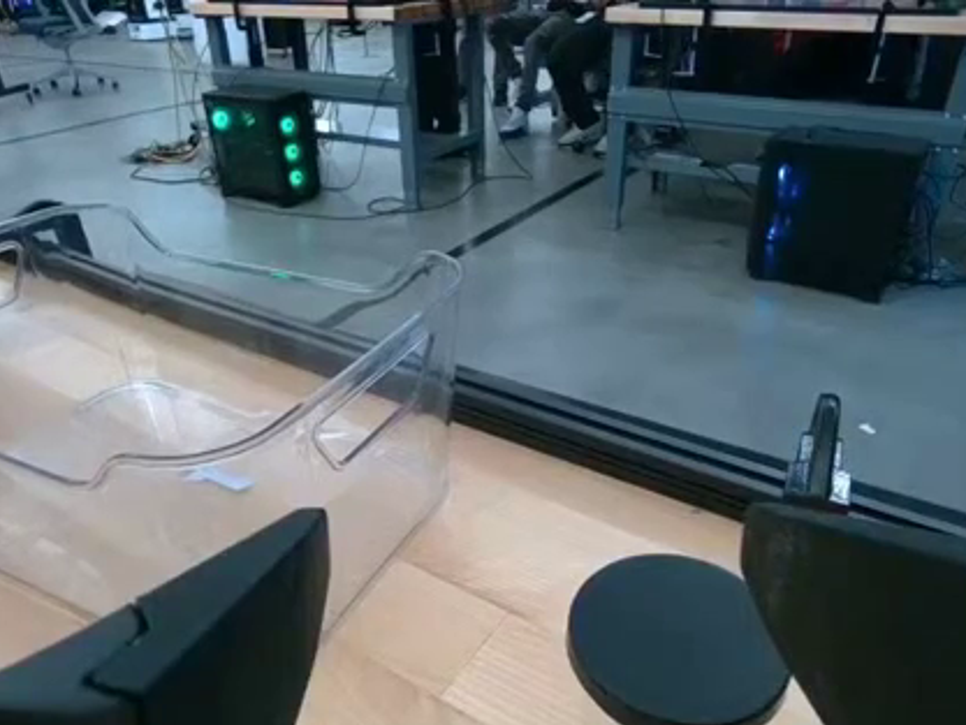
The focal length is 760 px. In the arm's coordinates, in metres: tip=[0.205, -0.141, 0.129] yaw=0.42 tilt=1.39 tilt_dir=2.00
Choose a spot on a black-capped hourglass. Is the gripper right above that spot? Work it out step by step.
Black-capped hourglass: pixel (677, 661)
Going straight down, the gripper lands: below the image
Error right in the image ≈ 0.027 m
Error up in the image ≈ 0.020 m
Image right, in the arm's axes = (cos(yaw), sin(yaw)) = (cos(0.42), sin(0.42)) = (0.913, 0.408)
Image up, in the arm's axes = (-sin(yaw), cos(yaw)) = (-0.408, 0.913)
Move = error right × image right + error up × image up = 0.027 × (0.913, 0.408) + 0.020 × (-0.408, 0.913) = (0.016, 0.029) m
Target = tip + move = (0.205, -0.141) + (0.016, 0.029) = (0.221, -0.112) m
Distance to move = √(0.016² + 0.029²) = 0.033 m
Lined up (within 0.02 m)? 0.033 ≥ 0.02, so no
